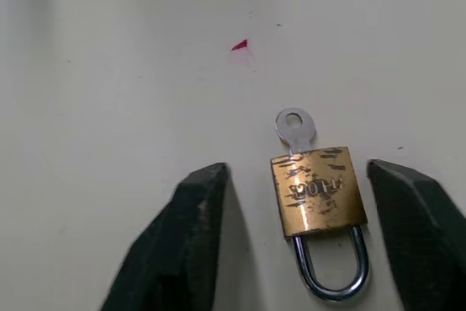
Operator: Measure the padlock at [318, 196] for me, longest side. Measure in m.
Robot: 0.059 m.
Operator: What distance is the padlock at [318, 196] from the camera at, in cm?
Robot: 9.3 cm.
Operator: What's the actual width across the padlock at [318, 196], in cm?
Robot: 2.3 cm.
